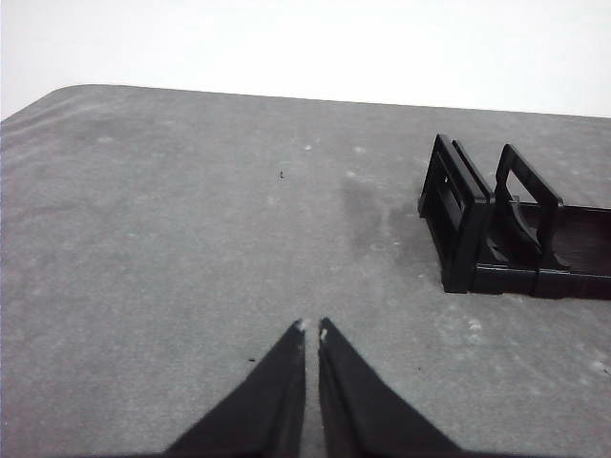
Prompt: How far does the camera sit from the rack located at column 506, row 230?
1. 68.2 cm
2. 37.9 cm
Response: 2.

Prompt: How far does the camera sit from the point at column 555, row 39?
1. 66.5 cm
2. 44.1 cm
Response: 1.

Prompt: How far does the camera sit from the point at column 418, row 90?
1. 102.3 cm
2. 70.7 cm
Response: 2.

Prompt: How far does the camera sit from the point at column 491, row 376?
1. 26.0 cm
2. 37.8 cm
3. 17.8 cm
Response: 1.

